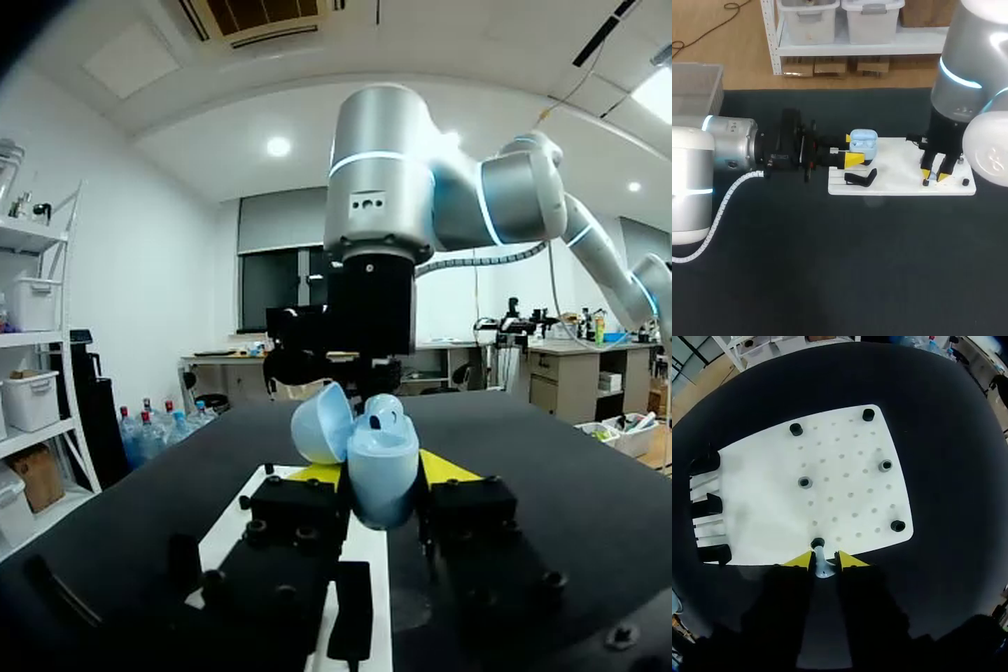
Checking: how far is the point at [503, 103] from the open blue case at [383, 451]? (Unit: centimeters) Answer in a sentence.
The distance from the point at [503, 103] to the open blue case at [383, 451] is 235 centimetres.
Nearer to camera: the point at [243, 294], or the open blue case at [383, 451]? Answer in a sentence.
In the comparison between the point at [243, 294] and the open blue case at [383, 451], the closer to the camera is the open blue case at [383, 451].
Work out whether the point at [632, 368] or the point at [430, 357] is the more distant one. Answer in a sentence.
As for the point at [632, 368] and the point at [430, 357], the farther away is the point at [430, 357].
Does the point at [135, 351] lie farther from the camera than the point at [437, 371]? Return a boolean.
False
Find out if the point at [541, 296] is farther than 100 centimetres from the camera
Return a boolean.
True
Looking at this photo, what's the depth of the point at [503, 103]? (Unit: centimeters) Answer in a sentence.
The point at [503, 103] appears at a camera distance of 133 centimetres.
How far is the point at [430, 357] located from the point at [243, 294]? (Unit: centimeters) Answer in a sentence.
A straight line from the point at [430, 357] to the point at [243, 294] would be 212 centimetres long.
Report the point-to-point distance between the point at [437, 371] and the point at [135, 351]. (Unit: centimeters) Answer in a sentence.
The segment joining the point at [437, 371] and the point at [135, 351] has a length of 252 centimetres.
